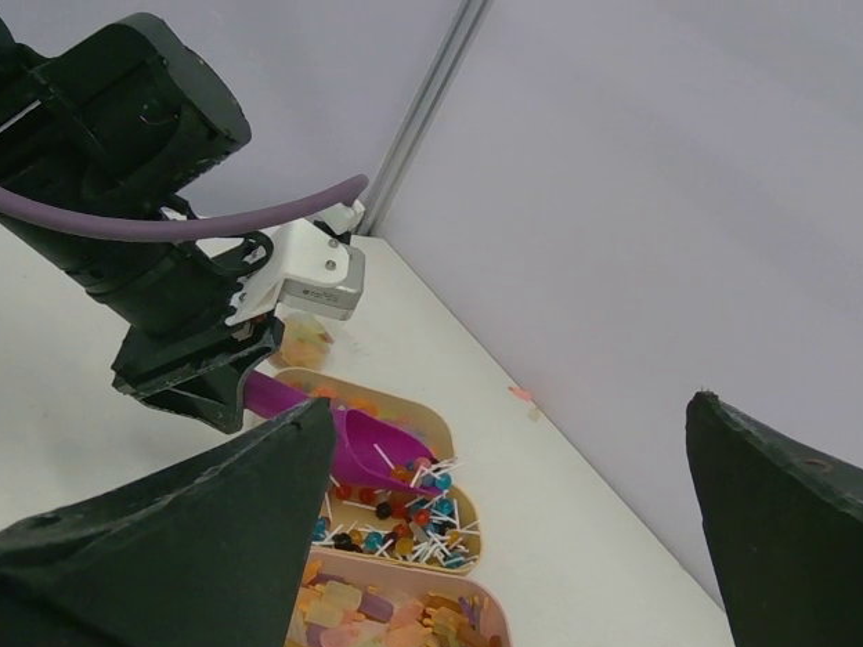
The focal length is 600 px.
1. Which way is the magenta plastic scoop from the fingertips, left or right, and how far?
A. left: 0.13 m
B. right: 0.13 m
A.
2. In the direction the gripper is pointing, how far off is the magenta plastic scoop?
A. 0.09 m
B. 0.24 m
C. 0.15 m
C.
